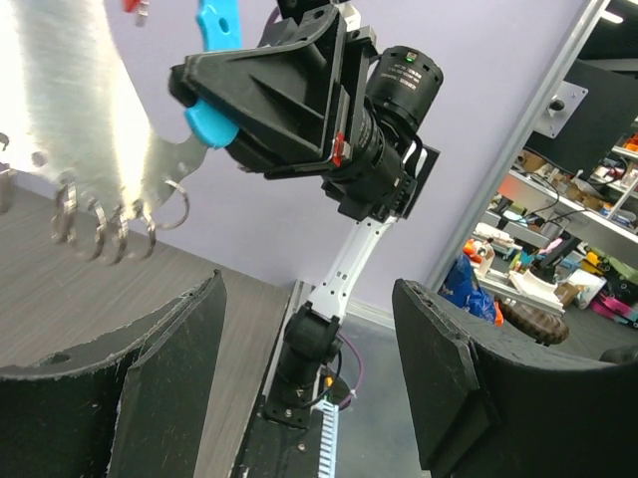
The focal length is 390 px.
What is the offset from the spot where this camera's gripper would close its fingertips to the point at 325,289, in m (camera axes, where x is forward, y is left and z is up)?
(0.445, -0.012, -0.055)

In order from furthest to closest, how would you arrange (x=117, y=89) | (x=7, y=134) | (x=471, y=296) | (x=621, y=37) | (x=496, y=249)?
(x=621, y=37) > (x=496, y=249) > (x=471, y=296) > (x=117, y=89) > (x=7, y=134)

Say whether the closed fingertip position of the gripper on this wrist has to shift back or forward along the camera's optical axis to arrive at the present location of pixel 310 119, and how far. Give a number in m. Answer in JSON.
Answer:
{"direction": "forward", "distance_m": 0.067}

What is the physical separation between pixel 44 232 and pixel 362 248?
24.96 inches

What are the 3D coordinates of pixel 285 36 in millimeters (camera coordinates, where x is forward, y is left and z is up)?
(236, 21, 125)

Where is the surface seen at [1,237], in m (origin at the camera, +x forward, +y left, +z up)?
(0.710, 0.584, 0.007)

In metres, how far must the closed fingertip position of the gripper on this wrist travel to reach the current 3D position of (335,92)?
0.128

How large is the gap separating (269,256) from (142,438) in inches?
33.08

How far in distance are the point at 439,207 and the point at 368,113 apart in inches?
23.96

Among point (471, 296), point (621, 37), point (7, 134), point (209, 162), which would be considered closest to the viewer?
point (7, 134)

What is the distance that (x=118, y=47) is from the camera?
2.482 feet

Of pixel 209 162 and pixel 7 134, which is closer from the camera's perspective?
pixel 7 134

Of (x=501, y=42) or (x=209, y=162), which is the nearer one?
(x=501, y=42)

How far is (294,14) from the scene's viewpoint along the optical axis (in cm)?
27.1

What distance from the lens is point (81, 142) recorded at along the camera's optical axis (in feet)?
0.418

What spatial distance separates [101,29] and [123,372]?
0.120 meters

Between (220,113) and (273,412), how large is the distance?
509 mm

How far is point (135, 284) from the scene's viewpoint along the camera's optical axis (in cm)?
73.0

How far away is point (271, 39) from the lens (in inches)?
9.46

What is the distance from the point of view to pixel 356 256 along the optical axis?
590 millimetres

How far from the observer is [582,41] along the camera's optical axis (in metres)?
0.684

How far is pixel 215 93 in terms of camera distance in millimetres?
169

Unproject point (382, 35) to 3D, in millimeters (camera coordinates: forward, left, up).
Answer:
(710, -114, 376)

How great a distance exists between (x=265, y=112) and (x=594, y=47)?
649.4 cm

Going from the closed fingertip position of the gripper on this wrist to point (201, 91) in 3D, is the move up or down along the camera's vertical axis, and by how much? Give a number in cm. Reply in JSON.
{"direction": "up", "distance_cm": 8.2}

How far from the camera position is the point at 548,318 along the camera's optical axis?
163.8cm

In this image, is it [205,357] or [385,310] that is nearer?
[205,357]
